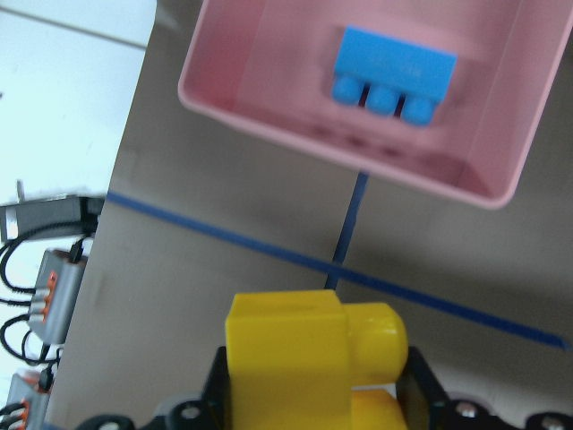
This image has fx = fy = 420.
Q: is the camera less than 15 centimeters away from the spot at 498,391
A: no
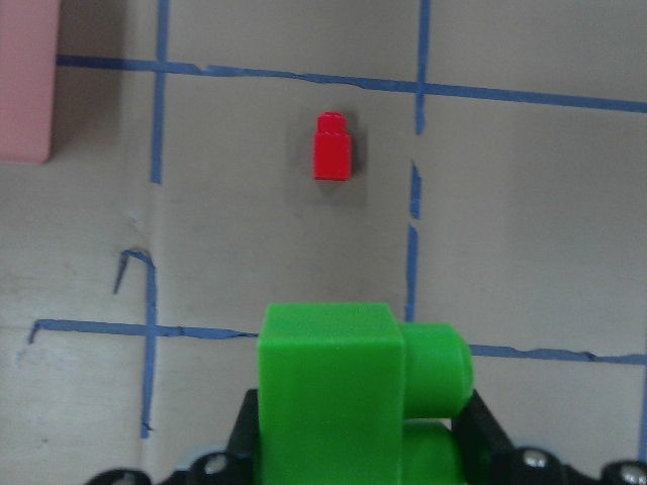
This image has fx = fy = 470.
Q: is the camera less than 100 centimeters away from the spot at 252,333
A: yes
